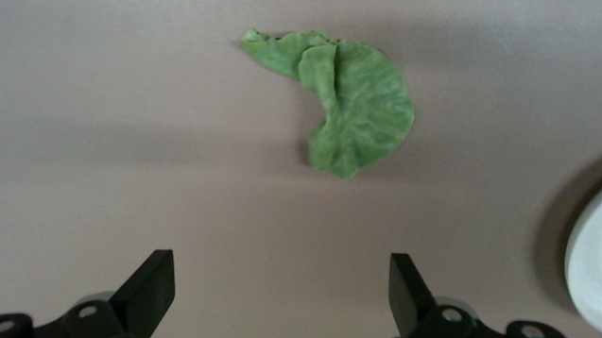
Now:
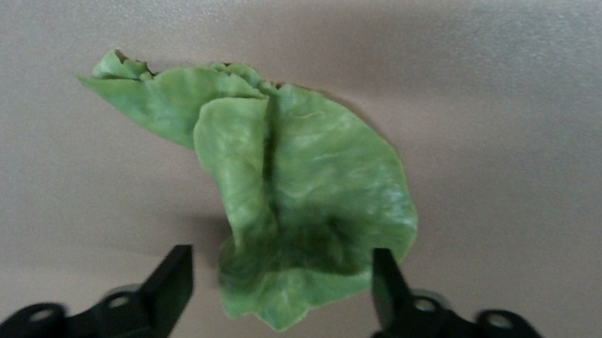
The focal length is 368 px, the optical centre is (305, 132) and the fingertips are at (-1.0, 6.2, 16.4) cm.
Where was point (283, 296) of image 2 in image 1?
[344, 161]
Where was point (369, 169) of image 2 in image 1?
[387, 82]
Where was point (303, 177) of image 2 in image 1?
[354, 87]
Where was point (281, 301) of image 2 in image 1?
[343, 163]
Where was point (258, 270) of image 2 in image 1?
[332, 141]
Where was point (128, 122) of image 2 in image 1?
[259, 68]
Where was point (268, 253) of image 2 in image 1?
[337, 132]
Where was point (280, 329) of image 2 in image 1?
[342, 179]
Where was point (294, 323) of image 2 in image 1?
[350, 177]
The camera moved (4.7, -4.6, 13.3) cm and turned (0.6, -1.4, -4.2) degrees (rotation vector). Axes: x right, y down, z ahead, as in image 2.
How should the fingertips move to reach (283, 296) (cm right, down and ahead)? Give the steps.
Same point in image 1: (344, 161)
Lens distortion: small
With the camera's turn undone = (344, 161) rotated by (-0.6, 1.4, 4.2) degrees = (351, 168)
Shift in y = 168 - 296 = -128 px
Pixels from centre = 168 - 132 = 36 px
Depth = (focal length · move down - pixels from centre · move ahead) / shift = (368 · (-4.6) - 36 · 13.3) / (-128) = (-1692.8 - 478.8) / (-128) = -2171.6 / (-128) = 17.0 cm
Right of the camera = (x - centre x) · depth / focal length = (283 - 305) · 17.0 / 368 = -1.0 cm
Down from the camera = (y - centre y) · depth / focal length = (296 - 132) · 17.0 / 368 = 7.6 cm
Offset = (right, down, depth) - fingertips = (-1.0, 7.6, 17.0) - (-1.0, 6.2, 16.4) = (0.0, 1.4, 0.6) cm
Between the fingers? maybe
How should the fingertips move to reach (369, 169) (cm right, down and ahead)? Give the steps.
Same point in image 1: (387, 82)
Lens distortion: small
With the camera's turn undone = (387, 82) rotated by (-0.6, 1.4, 4.2) degrees = (400, 92)
Shift in y = 92 - 169 = -77 px
Pixels from centre = 92 - 132 = -40 px
Depth = (focal length · move down - pixels from centre · move ahead) / shift = (368 · (-4.6) - (-40) · 13.3) / (-77) = (-1692.8 - (-532)) / (-77) = -1160.8 / (-77) = 15.1 cm
Right of the camera = (x - centre x) · depth / focal length = (369 - 305) · 15.1 / 368 = 2.6 cm
Down from the camera = (y - centre y) · depth / focal length = (169 - 132) · 15.1 / 368 = 1.5 cm
Offset = (right, down, depth) - fingertips = (2.6, 1.5, 15.1) - (-1.0, 6.2, 16.4) = (3.6, -4.7, -1.3) cm
Between the fingers? no
